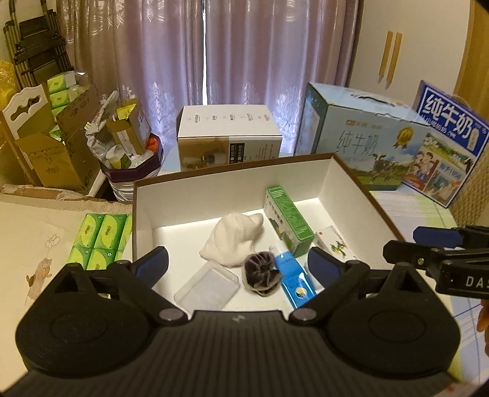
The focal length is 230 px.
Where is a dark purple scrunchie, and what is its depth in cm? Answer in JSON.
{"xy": [261, 275], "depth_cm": 30.5}
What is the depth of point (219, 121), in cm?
40.3
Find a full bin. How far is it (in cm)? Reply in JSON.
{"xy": [128, 153], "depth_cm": 86.2}
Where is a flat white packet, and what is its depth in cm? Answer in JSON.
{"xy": [333, 241], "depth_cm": 35.5}
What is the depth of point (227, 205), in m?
0.395
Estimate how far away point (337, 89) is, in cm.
40.2
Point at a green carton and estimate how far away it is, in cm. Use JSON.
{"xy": [287, 218], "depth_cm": 34.8}
